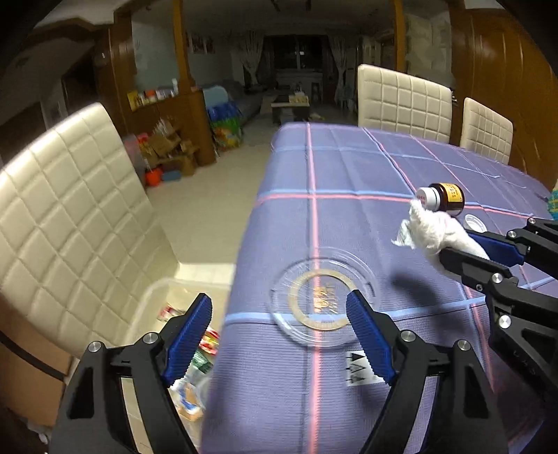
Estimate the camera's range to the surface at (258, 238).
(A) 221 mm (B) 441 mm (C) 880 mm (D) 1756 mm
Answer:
A
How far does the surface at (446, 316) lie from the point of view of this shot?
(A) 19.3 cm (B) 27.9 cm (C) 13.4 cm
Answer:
C
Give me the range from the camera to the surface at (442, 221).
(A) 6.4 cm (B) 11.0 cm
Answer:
B
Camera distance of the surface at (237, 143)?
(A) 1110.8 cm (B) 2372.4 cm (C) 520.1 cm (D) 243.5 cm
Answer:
D
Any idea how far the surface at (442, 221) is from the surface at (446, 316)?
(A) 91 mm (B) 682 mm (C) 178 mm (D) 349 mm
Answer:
A
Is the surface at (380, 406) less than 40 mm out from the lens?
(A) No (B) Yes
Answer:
A
